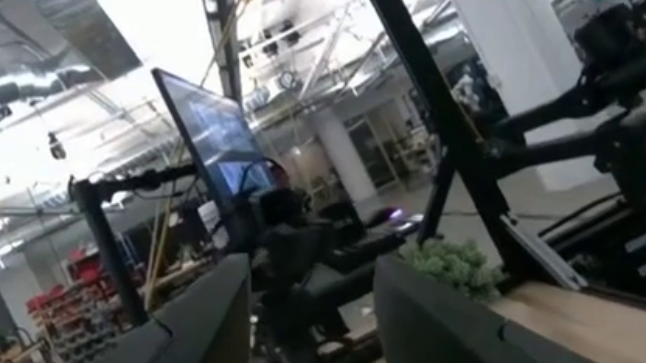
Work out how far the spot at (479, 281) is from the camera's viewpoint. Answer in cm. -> 59 cm.
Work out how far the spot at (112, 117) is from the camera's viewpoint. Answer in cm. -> 441 cm.
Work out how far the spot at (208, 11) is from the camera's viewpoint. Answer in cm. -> 373 cm.
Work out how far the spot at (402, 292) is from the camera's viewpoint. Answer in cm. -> 9 cm.
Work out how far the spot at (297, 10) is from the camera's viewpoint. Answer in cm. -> 501 cm.
